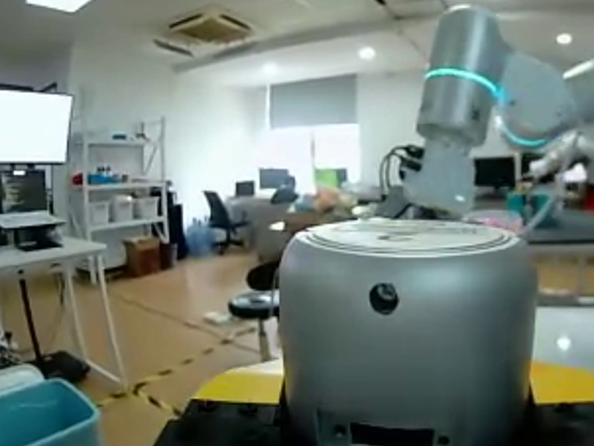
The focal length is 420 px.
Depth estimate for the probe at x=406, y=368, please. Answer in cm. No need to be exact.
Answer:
6 cm.
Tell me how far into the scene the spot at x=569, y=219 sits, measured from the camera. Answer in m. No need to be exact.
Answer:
It's 1.93 m away.
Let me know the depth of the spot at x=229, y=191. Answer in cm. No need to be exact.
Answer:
It's roughly 604 cm from the lens.
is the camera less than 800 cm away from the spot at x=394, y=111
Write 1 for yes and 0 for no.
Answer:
1
